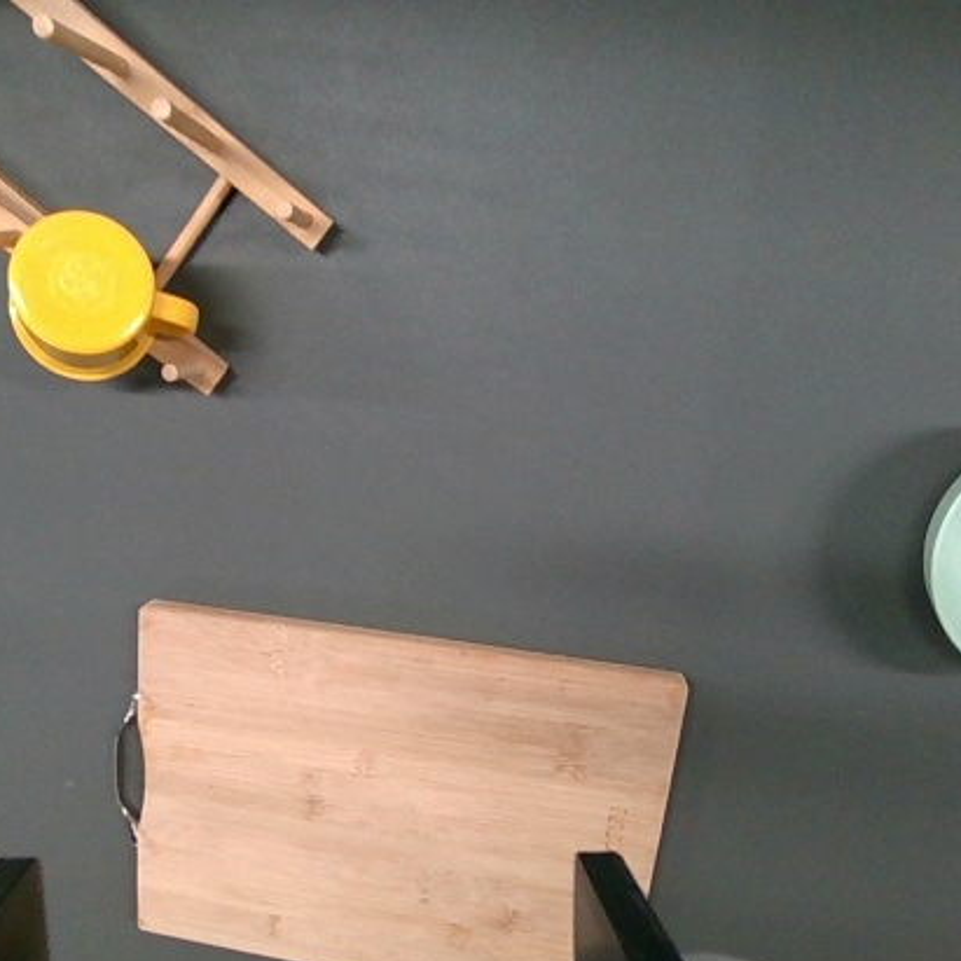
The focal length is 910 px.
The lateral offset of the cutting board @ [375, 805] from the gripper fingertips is 1.3 centimetres to the right.
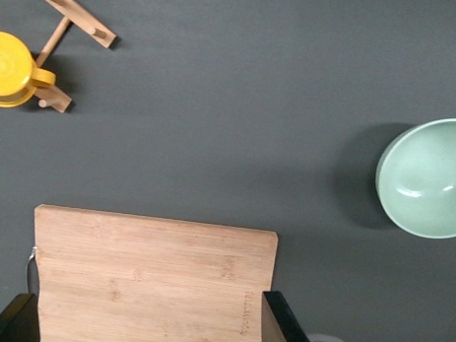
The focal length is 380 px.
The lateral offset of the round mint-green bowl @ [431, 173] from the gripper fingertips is 31.9 centimetres to the right.
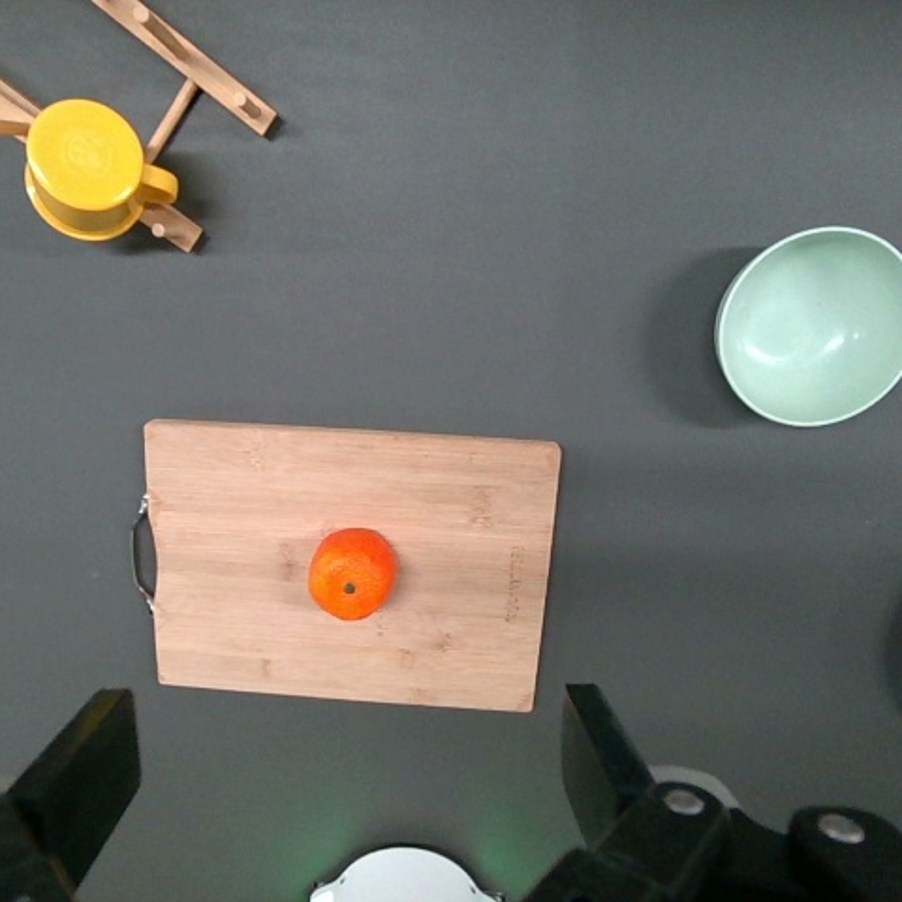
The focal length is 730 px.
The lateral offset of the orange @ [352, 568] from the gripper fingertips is 2.5 centimetres to the left.
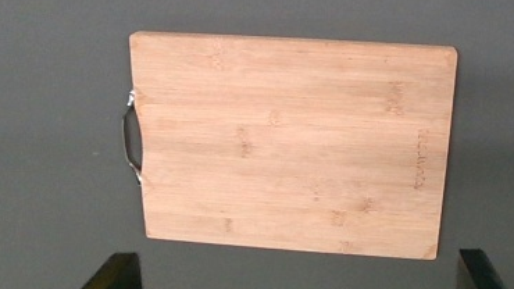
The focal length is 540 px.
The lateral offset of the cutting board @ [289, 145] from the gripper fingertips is 3.8 centimetres to the left.
